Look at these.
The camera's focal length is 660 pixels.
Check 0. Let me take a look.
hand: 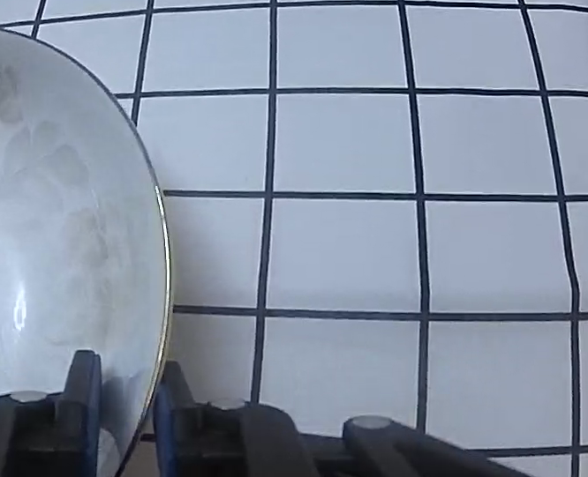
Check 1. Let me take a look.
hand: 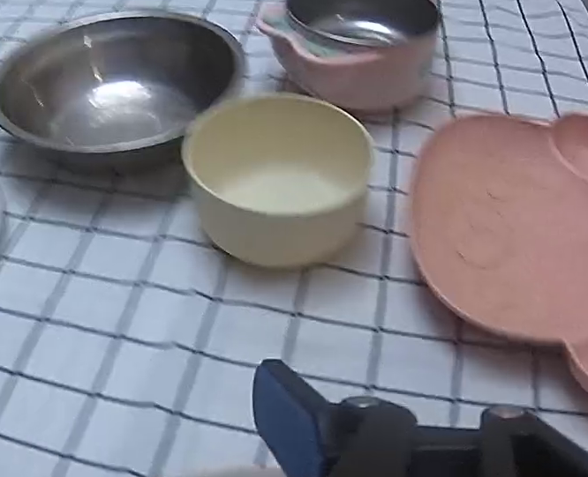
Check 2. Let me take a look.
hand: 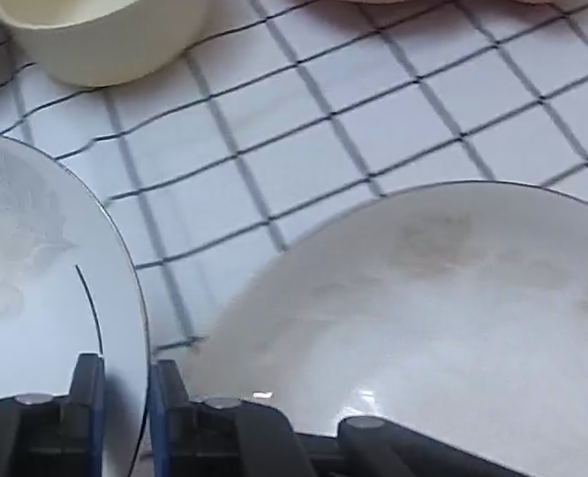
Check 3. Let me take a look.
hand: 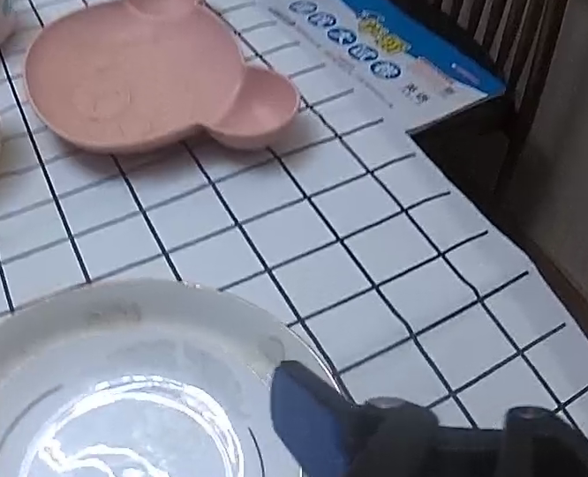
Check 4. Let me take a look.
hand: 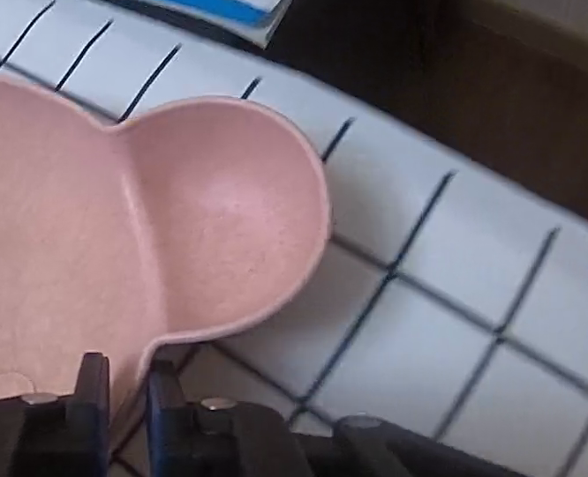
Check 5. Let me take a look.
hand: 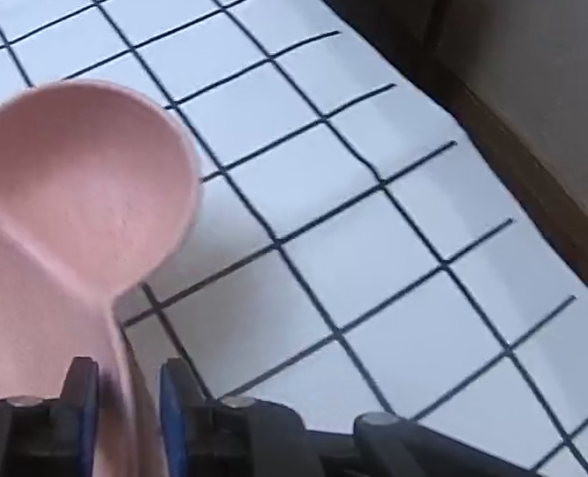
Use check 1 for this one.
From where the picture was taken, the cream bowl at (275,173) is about 42.3 cm away.
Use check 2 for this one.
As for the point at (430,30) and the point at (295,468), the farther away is the point at (430,30).
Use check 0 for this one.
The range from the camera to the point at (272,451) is 8.4 cm.
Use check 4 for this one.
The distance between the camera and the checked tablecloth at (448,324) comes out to 18.5 cm.
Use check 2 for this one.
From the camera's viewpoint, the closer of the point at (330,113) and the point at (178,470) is the point at (178,470).
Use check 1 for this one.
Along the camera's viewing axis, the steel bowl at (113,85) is 49.9 cm out.
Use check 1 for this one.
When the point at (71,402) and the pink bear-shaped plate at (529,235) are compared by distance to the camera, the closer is the point at (71,402).
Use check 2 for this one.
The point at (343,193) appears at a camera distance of 27.4 cm.
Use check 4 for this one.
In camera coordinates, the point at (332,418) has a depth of 18.2 cm.
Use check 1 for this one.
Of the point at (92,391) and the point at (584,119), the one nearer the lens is the point at (92,391).
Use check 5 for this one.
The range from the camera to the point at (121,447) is 13.4 cm.
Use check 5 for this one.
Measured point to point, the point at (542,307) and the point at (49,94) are 17.7 cm apart.
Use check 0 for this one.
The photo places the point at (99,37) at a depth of 22.7 cm.
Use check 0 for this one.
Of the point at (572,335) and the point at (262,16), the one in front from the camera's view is the point at (572,335).
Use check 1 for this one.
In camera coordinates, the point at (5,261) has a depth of 37.8 cm.
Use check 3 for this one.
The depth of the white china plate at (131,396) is 30.0 cm.
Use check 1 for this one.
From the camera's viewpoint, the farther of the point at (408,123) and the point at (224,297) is the point at (408,123).
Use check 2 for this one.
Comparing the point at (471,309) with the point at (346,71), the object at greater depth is the point at (346,71).
